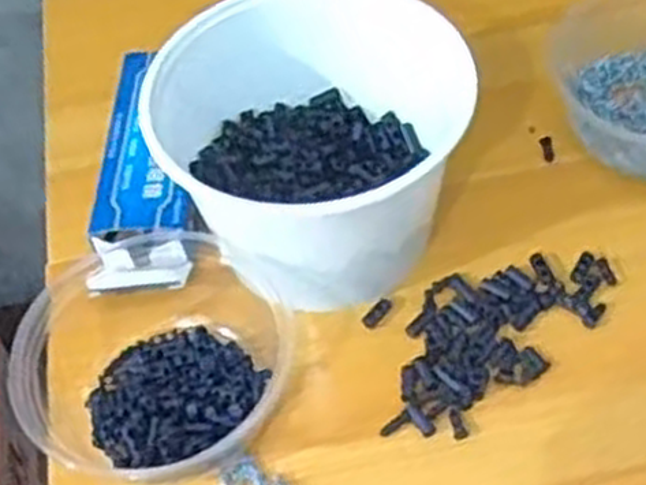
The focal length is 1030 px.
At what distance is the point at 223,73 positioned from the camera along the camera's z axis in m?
0.575

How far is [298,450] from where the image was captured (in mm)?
513

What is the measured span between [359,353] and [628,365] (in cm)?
13.8

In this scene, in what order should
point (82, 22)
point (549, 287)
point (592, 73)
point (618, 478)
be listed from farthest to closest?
point (82, 22) > point (592, 73) > point (549, 287) > point (618, 478)

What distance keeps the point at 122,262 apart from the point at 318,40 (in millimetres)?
168

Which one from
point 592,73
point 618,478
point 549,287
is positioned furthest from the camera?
point 592,73

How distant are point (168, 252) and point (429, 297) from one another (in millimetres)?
148

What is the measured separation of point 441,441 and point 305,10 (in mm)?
244

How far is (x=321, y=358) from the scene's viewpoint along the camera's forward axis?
1.755ft

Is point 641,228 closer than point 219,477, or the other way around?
point 219,477

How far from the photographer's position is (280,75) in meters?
0.601

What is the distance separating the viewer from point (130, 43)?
68.8 centimetres

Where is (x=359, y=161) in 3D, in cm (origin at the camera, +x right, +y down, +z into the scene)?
(2.1, -4.6, 59.0)

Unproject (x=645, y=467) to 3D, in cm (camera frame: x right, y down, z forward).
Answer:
(15.5, 10.8, 49.5)

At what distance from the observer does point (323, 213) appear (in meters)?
0.506

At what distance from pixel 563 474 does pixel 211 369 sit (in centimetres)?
18.4

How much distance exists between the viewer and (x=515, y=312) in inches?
21.48

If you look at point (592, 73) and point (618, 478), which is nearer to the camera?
point (618, 478)

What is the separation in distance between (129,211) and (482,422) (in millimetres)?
230

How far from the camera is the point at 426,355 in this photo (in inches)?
21.01

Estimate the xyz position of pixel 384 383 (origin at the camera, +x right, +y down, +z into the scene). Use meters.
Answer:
(0.032, 0.072, 0.527)

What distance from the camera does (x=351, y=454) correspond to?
20.11 inches

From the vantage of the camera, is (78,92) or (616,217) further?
(78,92)
